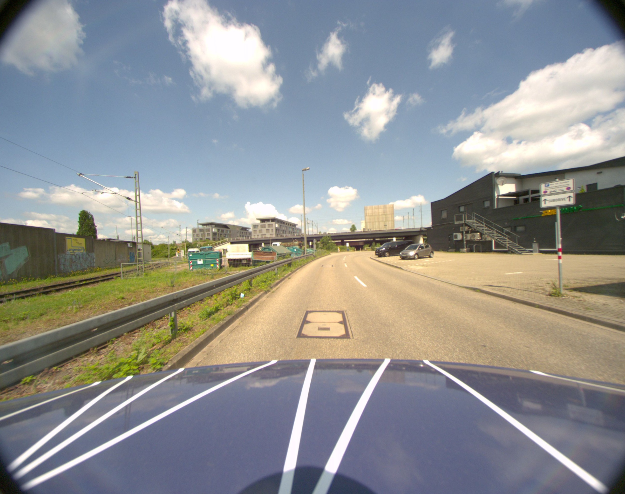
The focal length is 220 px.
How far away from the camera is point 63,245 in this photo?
1856cm

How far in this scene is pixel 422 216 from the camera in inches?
2802

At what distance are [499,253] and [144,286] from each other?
3113cm

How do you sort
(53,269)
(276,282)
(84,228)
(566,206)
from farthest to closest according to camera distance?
(84,228) > (53,269) > (276,282) > (566,206)

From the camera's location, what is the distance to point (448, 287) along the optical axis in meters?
9.08

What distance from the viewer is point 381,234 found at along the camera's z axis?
78.4 m

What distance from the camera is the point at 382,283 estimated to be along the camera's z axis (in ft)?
33.3

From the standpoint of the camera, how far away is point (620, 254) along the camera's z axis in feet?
50.2

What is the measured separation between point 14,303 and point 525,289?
65.6 ft

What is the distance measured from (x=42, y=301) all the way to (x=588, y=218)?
32980 mm

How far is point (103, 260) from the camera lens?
2508 cm

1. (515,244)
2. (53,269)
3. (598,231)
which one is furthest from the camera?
(515,244)

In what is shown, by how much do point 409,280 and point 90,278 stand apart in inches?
989

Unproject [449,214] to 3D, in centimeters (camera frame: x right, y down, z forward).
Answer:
(1824, -473, 2950)

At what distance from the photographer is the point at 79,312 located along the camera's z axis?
699cm

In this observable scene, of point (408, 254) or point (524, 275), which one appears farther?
point (408, 254)

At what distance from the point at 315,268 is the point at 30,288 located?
1845 cm

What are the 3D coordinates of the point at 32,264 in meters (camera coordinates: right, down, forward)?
(-20.04, 1.03, 15.64)

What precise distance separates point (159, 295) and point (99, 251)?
2263 cm

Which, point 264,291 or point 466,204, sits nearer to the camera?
point 264,291

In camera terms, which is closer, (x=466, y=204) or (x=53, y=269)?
(x=53, y=269)

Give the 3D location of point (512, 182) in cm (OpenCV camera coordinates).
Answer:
(2194, -740, 2425)

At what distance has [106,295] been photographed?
8.98m
